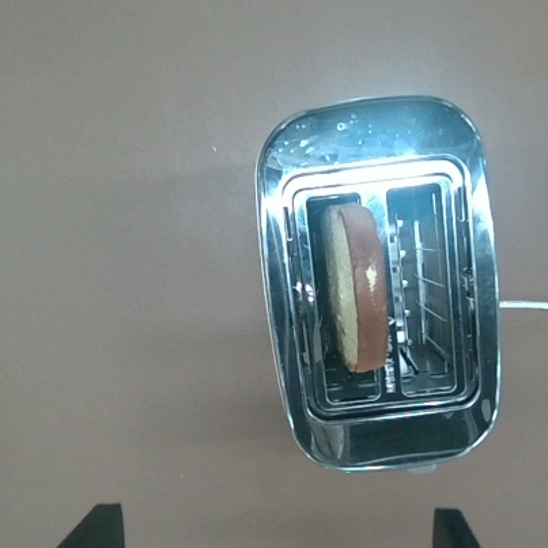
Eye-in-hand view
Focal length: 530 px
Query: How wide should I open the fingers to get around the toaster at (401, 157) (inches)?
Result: ~6.0in
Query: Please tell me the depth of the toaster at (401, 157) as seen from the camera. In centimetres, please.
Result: ~33.1cm
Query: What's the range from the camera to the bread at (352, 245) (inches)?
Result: ~11.7in
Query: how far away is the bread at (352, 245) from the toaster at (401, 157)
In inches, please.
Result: ~3.0in
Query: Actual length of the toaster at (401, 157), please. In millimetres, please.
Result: ~246mm
